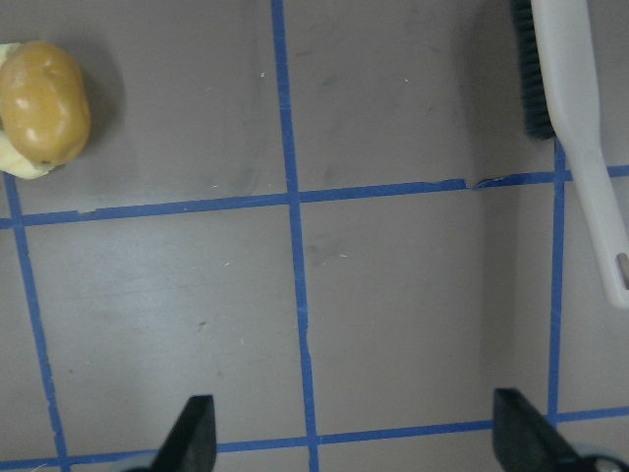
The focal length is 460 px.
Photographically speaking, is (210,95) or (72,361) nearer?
(210,95)

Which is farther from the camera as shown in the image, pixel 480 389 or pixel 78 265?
pixel 480 389

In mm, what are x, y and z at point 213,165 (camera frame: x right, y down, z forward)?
(-88, -62, 396)

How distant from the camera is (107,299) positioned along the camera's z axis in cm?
41.7

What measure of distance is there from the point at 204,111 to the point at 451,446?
0.396 m

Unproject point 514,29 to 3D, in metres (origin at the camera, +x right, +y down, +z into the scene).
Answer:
(0.166, -0.174, 0.380)

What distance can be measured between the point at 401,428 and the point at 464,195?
23.5cm

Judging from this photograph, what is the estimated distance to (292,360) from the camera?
1.419ft

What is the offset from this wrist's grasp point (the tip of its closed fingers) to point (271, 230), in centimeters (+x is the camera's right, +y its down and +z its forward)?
(-5.1, -6.4, 24.8)

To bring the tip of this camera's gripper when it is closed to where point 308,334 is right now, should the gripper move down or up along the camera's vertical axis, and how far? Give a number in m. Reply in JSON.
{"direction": "down", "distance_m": 0.034}

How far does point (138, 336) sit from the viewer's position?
42.4cm

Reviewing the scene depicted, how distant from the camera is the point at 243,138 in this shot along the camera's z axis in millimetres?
392

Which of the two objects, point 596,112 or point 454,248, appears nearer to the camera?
point 596,112

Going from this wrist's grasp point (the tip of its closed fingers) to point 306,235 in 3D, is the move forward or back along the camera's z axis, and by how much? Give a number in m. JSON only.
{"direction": "forward", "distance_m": 0.249}

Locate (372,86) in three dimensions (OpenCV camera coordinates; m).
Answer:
(0.048, -0.128, 0.386)

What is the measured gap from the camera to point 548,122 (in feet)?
1.288

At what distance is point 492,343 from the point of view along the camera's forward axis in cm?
43.4

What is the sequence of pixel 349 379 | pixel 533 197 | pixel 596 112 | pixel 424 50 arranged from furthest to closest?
pixel 349 379
pixel 533 197
pixel 424 50
pixel 596 112

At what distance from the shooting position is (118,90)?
1.256 ft

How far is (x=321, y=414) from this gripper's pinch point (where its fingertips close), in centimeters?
30.6

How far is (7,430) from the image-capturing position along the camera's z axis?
439 millimetres

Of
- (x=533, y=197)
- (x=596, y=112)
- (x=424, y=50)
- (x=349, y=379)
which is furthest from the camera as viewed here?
(x=349, y=379)

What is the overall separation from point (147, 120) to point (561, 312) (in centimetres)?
41.4

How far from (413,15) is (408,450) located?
0.404 m

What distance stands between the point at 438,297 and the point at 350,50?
0.232 metres

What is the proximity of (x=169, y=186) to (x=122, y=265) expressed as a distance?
0.085 m

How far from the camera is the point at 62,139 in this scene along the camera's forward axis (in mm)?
345
